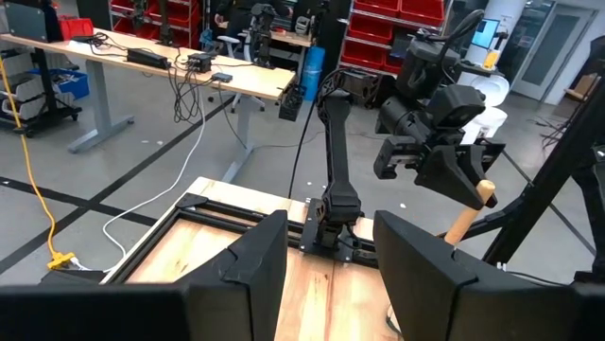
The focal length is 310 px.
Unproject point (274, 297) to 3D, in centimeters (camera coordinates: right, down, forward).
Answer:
(-0.8, 3.4, 8.5)

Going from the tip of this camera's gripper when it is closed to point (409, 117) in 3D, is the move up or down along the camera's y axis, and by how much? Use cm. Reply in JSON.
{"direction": "up", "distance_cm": 9.3}

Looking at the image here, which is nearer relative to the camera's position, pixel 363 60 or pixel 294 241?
pixel 294 241

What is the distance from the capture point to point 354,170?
2.898 meters

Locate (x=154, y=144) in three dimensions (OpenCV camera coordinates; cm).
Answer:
(-130.3, -24.9, 263.8)

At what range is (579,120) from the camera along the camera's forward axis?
50.7cm

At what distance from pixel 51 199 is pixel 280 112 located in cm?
153.5

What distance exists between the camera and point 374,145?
3495 millimetres

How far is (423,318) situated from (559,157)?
63.9cm

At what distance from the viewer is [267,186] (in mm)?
2392

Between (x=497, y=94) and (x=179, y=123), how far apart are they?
3444 millimetres

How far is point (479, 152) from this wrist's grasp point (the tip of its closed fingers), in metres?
0.332

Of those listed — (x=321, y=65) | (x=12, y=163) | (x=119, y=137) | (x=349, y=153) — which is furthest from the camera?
(x=321, y=65)

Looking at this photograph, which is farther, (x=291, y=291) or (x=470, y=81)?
(x=470, y=81)

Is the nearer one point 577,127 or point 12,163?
point 577,127

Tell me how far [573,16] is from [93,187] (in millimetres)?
6646

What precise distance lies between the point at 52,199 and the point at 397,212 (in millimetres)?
2379

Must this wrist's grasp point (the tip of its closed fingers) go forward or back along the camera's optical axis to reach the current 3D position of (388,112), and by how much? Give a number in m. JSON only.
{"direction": "forward", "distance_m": 0.336}

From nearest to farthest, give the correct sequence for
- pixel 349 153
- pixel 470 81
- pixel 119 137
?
1. pixel 119 137
2. pixel 349 153
3. pixel 470 81

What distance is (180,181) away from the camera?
7.404 ft

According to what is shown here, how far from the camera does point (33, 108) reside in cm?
234.5

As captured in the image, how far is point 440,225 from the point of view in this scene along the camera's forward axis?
2396 mm

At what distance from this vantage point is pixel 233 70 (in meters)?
2.199

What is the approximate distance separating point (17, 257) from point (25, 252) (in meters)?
0.038

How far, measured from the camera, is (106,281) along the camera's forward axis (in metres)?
0.549

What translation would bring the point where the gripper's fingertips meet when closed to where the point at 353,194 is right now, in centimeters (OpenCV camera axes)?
(9.4, 2.7, 55.5)

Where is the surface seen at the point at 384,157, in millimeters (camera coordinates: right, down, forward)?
(92, -18, 355)
